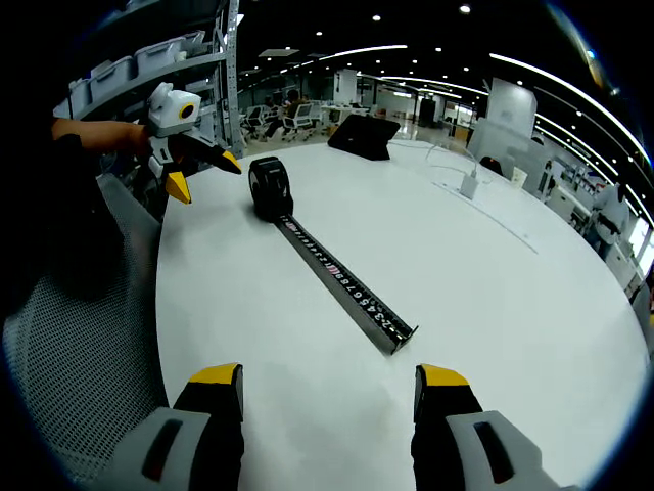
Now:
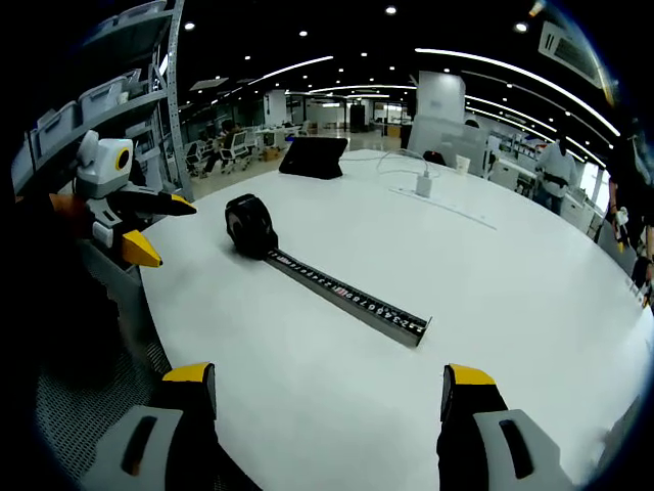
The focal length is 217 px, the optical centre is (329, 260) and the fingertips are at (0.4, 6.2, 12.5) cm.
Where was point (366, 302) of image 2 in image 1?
[354, 288]
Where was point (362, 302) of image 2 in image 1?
[349, 286]
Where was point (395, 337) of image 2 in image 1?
[373, 336]
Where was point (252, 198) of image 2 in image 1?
[275, 161]
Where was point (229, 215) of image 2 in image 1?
[251, 174]
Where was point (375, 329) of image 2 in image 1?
[354, 321]
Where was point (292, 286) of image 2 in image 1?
[291, 254]
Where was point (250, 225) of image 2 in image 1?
[267, 187]
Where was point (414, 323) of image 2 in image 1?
[397, 328]
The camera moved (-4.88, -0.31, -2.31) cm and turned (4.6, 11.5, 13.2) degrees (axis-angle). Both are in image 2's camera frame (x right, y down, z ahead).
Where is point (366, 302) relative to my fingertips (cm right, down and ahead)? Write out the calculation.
Match in image 1: (354, 288)
Lens distortion: small
Corrected for the turn = (354, 288) rotated by (-4.6, -11.5, -13.2) degrees = (318, 304)
Parallax in x = 318 - 366 = -48 px
Pixels from centre = 318 - 329 = -11 px
Depth = (focal length · move right - pixels from centre · move ahead) / parallax = (217 · (-4.88) - (-11) · (-2.31)) / (-48) = (-1058.96 - 25.41) / (-48) = -1084.37 / (-48) = 22.6 cm
Right of the camera = (x - centre x) · depth / focal length = (366 - 329) · 22.6 / 217 = 3.9 cm
Down from the camera = (y - centre y) · depth / focal length = (302 - 260) · 22.6 / 217 = 4.4 cm
From the fingertips = (right, down, depth) - fingertips = (3.9, 4.4, 22.6) - (0.4, 6.2, 12.5) = (3.5, -1.8, 10.1) cm
If I closed now, would that point be between the fingertips? no
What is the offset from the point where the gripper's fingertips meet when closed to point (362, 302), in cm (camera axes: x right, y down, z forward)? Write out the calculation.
Match in image 1: (349, 286)
Lens distortion: small
Corrected for the turn = (349, 286) rotated by (-4.6, -11.5, -13.2) degrees = (313, 303)
Parallax in x = 313 - 362 = -49 px
Pixels from centre = 313 - 329 = -16 px
Depth = (focal length · move right - pixels from centre · move ahead) / parallax = (217 · (-4.88) - (-16) · (-2.31)) / (-49) = (-1058.96 - 36.96) / (-49) = -1095.92 / (-49) = 22.4 cm
Right of the camera = (x - centre x) · depth / focal length = (362 - 329) · 22.4 / 217 = 3.4 cm
Down from the camera = (y - centre y) · depth / focal length = (302 - 260) · 22.4 / 217 = 4.3 cm
From the fingertips = (right, down, depth) - fingertips = (3.4, 4.3, 22.4) - (0.4, 6.2, 12.5) = (3.0, -1.9, 9.9) cm
If I closed now, would that point be between the fingertips? no
